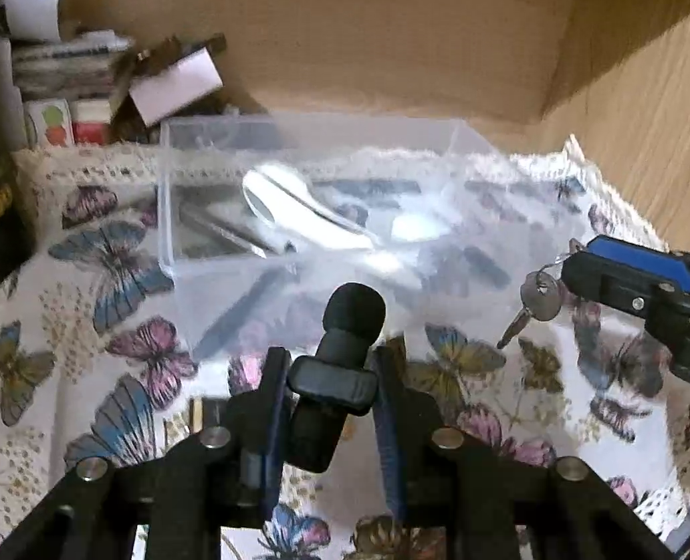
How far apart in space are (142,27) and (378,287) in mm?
316

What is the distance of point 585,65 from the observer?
0.401 metres

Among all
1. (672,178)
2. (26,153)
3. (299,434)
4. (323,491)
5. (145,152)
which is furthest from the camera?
(672,178)

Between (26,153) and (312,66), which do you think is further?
(312,66)

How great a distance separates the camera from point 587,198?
43.2 centimetres

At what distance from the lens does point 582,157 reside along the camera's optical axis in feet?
1.383

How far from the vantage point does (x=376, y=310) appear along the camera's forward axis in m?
0.131

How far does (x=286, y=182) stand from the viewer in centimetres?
27.6

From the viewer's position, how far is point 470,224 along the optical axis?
0.355 m

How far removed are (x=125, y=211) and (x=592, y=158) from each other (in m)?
0.505

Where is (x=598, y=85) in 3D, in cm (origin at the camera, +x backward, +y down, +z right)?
(-39.1, -23.2, 31.4)

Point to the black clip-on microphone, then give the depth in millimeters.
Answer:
(341, 352), 117 millimeters

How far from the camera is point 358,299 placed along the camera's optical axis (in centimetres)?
13.0

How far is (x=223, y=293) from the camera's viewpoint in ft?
0.570

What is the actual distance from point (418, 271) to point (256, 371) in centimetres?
10.0

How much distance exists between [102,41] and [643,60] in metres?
0.524

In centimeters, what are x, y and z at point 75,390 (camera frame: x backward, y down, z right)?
(-17.4, 5.9, -13.8)

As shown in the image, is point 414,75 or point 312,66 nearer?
point 312,66
